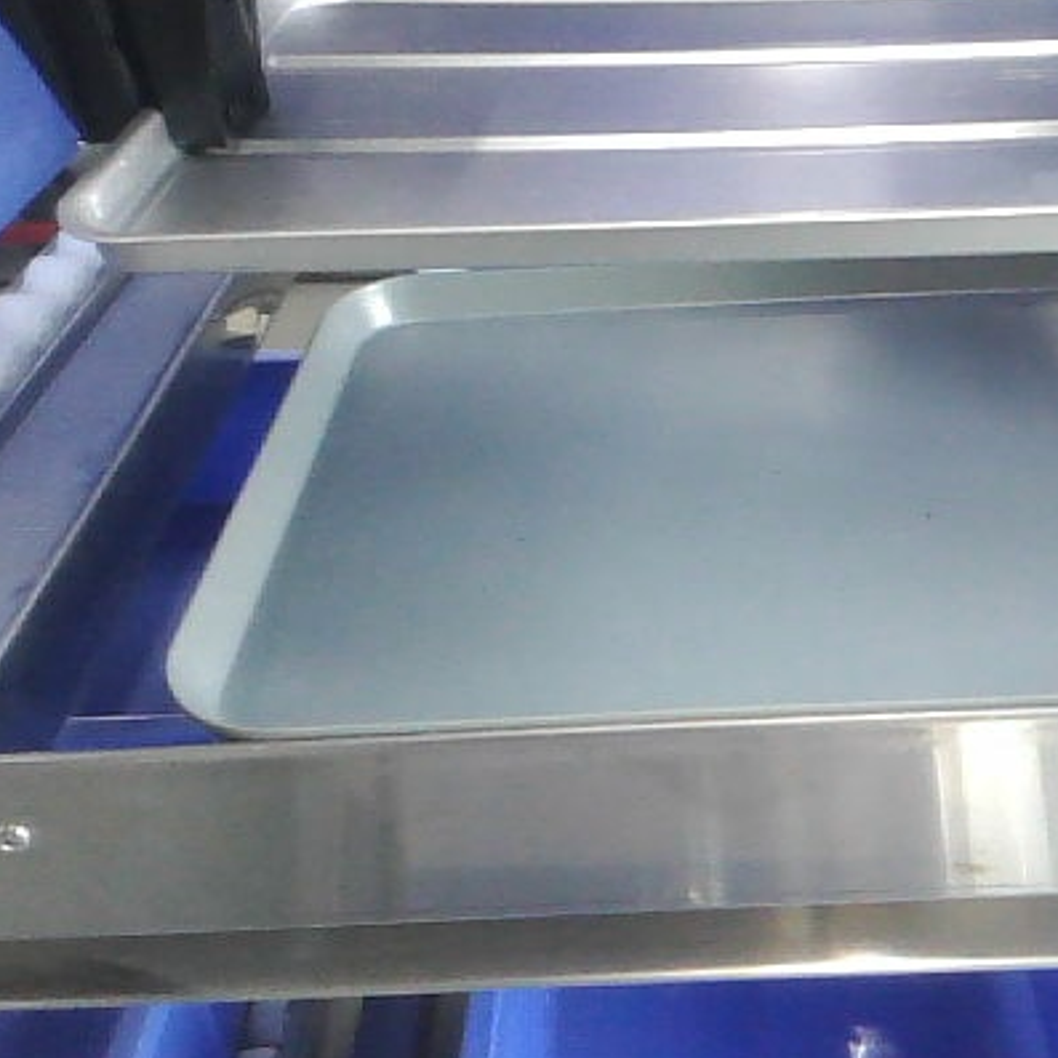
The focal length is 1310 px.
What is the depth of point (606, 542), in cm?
39.6
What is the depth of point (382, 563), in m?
0.390
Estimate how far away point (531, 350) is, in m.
0.501
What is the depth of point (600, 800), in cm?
32.2
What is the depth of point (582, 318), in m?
0.522
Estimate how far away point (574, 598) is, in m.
0.374
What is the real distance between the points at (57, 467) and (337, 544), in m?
0.094
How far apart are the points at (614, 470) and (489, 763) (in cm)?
13.6
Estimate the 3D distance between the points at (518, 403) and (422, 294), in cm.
8.3
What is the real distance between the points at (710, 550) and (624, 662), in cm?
5.3
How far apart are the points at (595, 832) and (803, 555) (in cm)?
10.4
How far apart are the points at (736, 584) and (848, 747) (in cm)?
7.5
